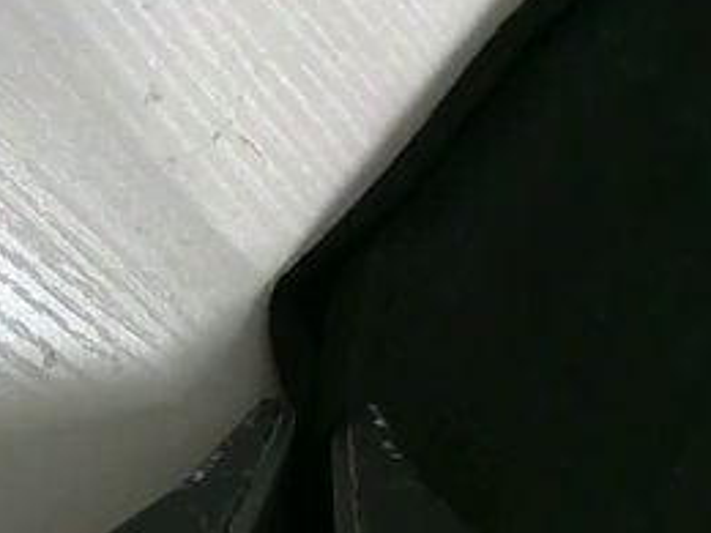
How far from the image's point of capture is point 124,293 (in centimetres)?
13.5

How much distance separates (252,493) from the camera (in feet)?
0.387

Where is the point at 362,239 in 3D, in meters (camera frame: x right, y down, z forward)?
(0.001, -0.004, 0.162)

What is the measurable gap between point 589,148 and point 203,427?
0.093 meters

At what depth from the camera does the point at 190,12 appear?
0.456ft

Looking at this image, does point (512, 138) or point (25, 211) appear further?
point (512, 138)

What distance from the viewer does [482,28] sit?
0.179 m

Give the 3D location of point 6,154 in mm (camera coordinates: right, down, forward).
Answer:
(-40, -13, 123)

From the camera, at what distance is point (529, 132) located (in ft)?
0.603

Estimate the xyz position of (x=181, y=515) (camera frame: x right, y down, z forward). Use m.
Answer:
(-0.016, 0.023, 0.099)

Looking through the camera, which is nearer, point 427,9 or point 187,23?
point 187,23

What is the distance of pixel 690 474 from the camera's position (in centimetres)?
22.9

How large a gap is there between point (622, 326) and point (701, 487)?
1.96 inches

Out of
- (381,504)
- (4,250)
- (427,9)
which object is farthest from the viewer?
(427,9)

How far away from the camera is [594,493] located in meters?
0.206

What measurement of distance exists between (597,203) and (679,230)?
30mm

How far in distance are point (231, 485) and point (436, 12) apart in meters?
0.089

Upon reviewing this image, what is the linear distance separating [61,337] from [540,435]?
97mm

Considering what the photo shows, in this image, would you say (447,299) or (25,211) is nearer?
(25,211)

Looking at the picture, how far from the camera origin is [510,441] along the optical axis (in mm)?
188

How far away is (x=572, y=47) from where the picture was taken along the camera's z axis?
0.191m

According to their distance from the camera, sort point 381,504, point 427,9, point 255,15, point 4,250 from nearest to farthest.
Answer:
point 381,504 → point 4,250 → point 255,15 → point 427,9

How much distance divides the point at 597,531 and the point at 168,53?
0.418 feet
